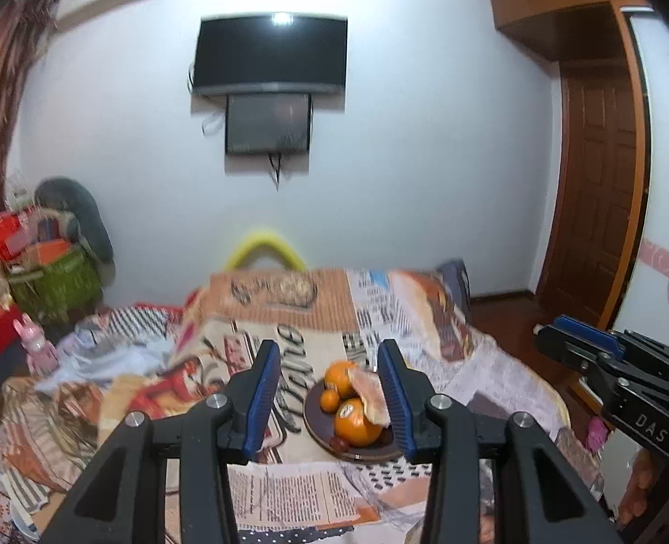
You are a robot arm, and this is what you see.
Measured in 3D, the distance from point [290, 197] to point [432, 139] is 0.85 m.
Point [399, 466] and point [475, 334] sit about 0.42 m from each other.
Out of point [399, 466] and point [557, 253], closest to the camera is point [399, 466].
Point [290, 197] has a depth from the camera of 1.37 m.
